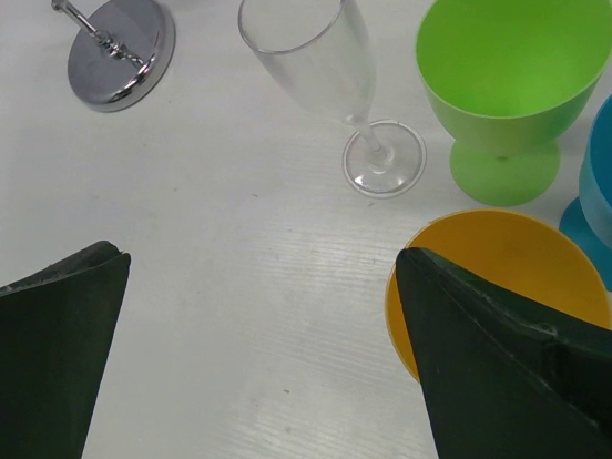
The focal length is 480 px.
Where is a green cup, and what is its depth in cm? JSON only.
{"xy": [518, 32], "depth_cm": 25.1}
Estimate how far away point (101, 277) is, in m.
0.128
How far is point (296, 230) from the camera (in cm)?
41.6
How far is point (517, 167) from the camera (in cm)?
35.1
